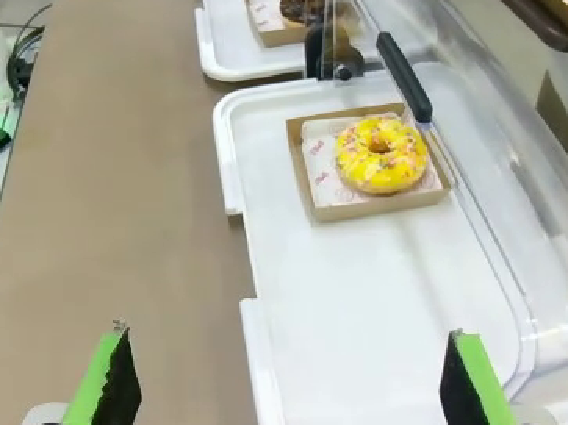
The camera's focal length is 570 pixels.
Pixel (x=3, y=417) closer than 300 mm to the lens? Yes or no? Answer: No.
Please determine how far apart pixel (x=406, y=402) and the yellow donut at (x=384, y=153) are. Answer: 244 mm.
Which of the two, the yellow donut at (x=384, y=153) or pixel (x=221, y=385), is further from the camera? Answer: The yellow donut at (x=384, y=153).
